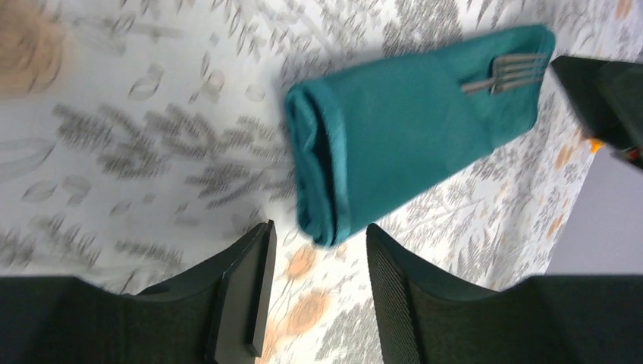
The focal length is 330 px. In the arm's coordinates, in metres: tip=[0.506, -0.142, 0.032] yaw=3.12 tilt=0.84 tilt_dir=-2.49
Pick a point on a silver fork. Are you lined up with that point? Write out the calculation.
Silver fork: at (519, 68)
Where the gripper would land if lowered straight down: (314, 224)
Error right in the picture ~ 0.189 m
Error up in the picture ~ 0.064 m
Picture right, in the arm's axes = (cos(yaw), sin(yaw)) = (cos(3.12), sin(3.12)) = (-1.000, 0.022)
Picture up, in the arm's axes = (-sin(yaw), cos(yaw)) = (-0.022, -1.000)
Move = error right * picture right + error up * picture up = 0.189 * (-1.000, 0.022) + 0.064 * (-0.022, -1.000) = (-0.190, -0.060) m
New position = tip + move = (0.506, -0.142) + (-0.190, -0.060) = (0.316, -0.202) m
Distance to move = sqrt((-0.190)**2 + (-0.060)**2) = 0.199 m
Lined up (within 0.02 m)? 0.199 >= 0.02, so no
